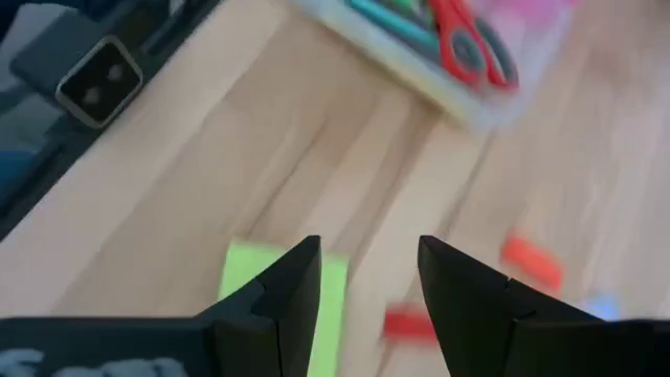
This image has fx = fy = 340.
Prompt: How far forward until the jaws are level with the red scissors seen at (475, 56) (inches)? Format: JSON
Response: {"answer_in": 6.6}

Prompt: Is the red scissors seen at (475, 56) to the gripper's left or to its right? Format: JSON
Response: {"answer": "right"}

